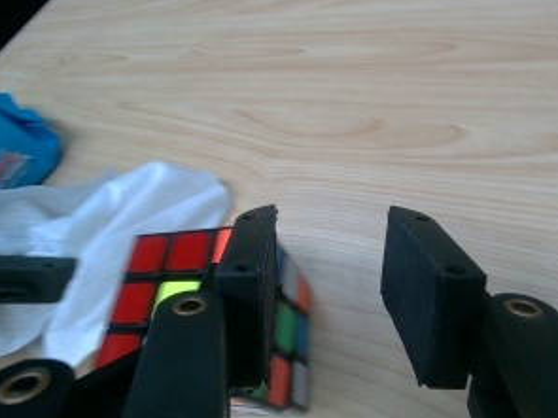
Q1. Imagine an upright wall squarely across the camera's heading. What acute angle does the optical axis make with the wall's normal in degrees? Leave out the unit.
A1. 50

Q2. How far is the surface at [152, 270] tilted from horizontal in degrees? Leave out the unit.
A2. 1

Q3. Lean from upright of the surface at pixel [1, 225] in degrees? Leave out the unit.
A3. 23

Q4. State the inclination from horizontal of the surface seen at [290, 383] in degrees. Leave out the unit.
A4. 82

